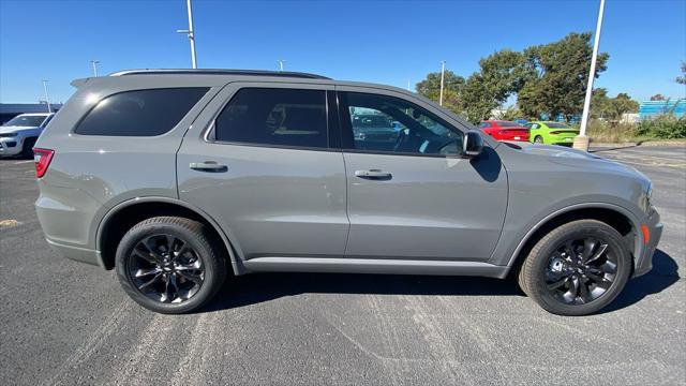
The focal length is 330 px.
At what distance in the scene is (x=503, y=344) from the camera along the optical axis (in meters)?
2.41

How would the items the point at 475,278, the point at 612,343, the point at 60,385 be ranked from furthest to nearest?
the point at 475,278 → the point at 612,343 → the point at 60,385

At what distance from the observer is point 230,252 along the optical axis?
264cm

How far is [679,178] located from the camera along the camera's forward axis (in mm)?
8992

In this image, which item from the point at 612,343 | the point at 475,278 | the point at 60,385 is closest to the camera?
the point at 60,385

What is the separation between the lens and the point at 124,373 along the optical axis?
2088mm

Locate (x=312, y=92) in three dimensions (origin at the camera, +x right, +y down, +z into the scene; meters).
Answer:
(-0.24, -0.80, 2.62)

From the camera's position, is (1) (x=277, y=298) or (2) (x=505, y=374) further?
(1) (x=277, y=298)

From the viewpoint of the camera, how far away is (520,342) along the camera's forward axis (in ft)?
7.98

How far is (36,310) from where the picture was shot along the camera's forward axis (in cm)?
272

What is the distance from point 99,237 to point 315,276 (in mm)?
1893

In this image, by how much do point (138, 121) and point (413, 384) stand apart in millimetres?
2729

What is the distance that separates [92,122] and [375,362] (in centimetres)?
278

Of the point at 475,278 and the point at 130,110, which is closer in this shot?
the point at 130,110

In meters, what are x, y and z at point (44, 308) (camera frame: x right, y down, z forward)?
(-2.49, 0.96, 2.75)

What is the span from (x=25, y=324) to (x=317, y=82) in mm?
2943

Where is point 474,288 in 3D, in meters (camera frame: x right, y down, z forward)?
(1.26, 0.92, 3.17)

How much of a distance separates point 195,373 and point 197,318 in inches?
24.8

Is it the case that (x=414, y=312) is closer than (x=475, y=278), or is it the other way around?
(x=414, y=312)

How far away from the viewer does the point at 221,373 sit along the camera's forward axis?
2105 mm

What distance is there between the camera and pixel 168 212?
2668 millimetres

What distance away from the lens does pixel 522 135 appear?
14.8m

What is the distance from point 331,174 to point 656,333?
2.78 meters
